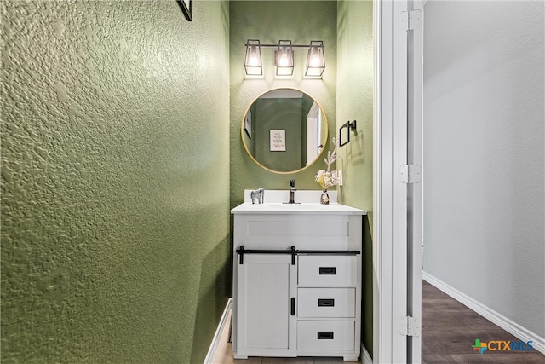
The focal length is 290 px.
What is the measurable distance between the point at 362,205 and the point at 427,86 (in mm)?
1990

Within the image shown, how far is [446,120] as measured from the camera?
2678 mm

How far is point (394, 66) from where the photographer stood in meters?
1.42

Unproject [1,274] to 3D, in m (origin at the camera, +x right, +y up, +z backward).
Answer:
(-0.33, -0.11, -0.35)

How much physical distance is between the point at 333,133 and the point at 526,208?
1.42 m

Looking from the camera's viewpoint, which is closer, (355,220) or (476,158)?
(355,220)

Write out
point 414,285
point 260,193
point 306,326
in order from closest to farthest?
1. point 414,285
2. point 306,326
3. point 260,193

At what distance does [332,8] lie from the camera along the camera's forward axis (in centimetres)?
249

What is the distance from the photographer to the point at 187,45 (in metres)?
1.17

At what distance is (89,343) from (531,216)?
2.35 metres

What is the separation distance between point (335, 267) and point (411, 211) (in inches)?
20.9

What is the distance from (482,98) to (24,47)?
2.74 metres

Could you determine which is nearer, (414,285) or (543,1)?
(414,285)

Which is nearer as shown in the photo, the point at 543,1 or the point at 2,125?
the point at 2,125

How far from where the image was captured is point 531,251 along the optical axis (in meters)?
1.81

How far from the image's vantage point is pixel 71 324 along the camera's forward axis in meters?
0.48

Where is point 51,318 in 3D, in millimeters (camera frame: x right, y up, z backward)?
(-337, -208, -438)

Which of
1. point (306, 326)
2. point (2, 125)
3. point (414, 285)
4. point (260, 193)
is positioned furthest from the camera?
point (260, 193)

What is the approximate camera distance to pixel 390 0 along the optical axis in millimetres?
1412

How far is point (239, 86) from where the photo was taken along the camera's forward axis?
2.50m

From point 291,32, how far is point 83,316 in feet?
8.37

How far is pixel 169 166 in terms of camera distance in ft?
3.23

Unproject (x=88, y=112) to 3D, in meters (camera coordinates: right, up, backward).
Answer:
(-0.34, 0.13, -0.52)
